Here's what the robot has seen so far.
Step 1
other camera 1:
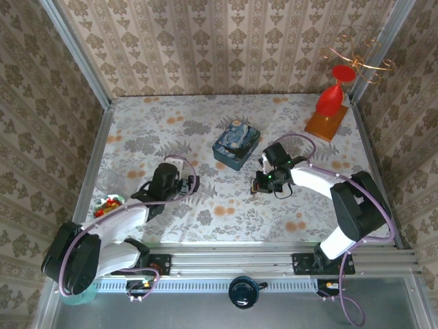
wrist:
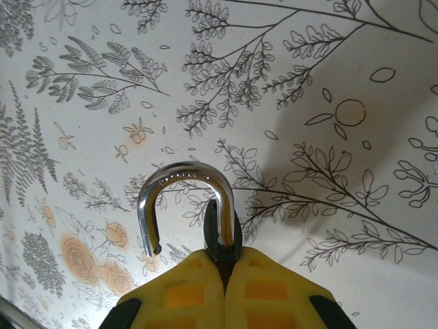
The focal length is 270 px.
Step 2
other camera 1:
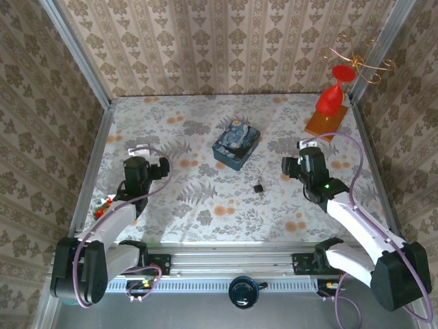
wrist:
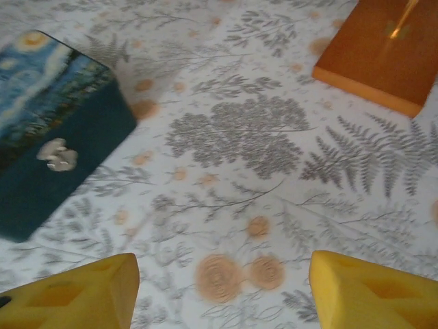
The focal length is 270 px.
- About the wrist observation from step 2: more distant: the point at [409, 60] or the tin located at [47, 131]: the point at [409, 60]
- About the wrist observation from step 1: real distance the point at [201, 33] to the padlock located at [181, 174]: 6 centimetres
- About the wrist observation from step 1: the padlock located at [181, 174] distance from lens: 8 centimetres
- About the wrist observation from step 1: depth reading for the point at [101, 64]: 13 centimetres
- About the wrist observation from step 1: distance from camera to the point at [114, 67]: 13 centimetres
